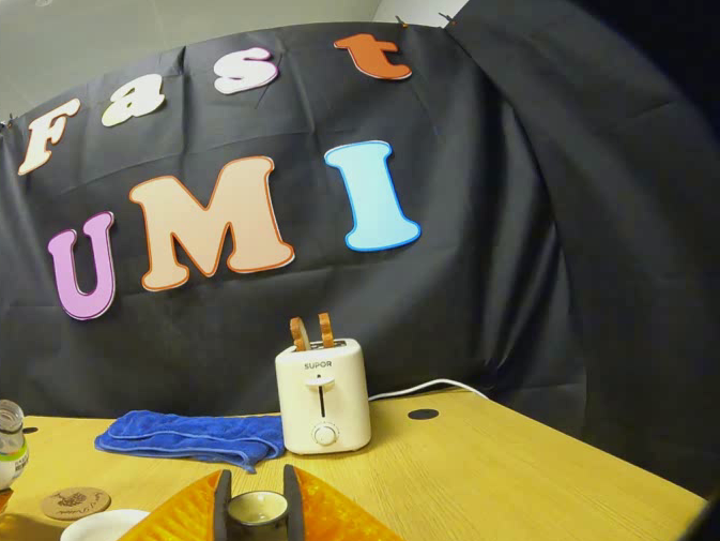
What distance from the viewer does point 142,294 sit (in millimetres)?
729

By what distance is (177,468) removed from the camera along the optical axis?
0.357 m

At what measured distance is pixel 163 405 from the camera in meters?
0.688

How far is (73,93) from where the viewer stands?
38.36 inches

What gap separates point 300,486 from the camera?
0.345 ft

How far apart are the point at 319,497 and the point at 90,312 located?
0.930 meters

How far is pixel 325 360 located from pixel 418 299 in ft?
1.097

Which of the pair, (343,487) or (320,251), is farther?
(320,251)

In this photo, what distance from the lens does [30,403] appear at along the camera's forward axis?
603 millimetres

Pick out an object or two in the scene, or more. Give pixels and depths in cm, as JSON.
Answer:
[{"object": "cup", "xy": [258, 509], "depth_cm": 9.4}]

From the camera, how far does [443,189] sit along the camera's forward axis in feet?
2.558

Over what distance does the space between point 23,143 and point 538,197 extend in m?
1.897

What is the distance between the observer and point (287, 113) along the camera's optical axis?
90.4cm

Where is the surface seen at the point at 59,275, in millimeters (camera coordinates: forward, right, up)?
(725, -868, 23)

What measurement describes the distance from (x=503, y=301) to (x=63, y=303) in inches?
45.35

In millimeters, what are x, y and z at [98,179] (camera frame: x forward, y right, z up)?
(803, -764, 367)

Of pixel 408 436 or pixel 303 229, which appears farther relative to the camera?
pixel 303 229

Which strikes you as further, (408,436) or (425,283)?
(425,283)
